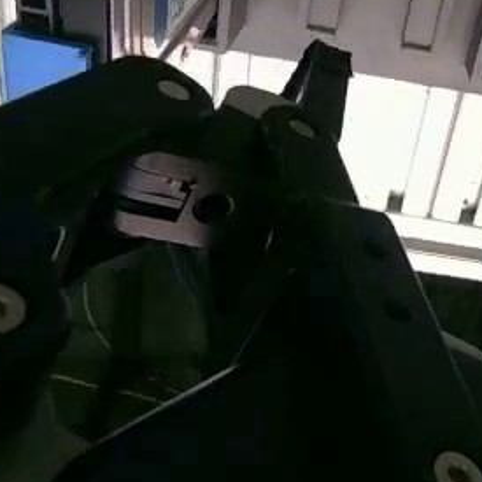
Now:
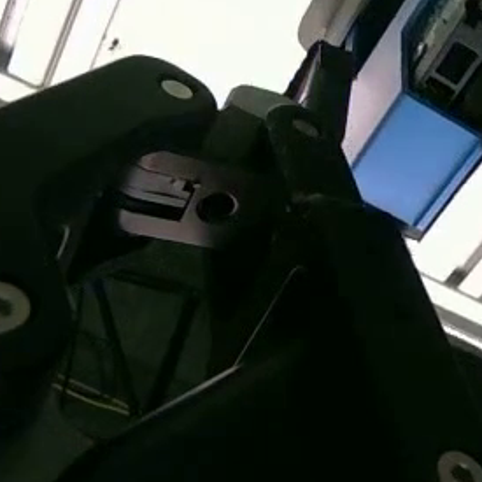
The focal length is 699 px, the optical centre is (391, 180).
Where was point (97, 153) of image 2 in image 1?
on the gripper
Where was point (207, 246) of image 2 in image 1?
on the gripper
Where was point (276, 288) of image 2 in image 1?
on the gripper
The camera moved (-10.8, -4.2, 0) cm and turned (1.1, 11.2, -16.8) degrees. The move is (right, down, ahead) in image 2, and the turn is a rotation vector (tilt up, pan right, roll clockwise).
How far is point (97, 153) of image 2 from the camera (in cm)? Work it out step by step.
Match in image 1: it moves with the camera, so can't triangulate
Depth ≈ 8.3 cm
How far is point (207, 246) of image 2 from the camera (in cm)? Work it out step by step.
Match in image 1: it moves with the camera, so can't triangulate
Depth ≈ 10.3 cm
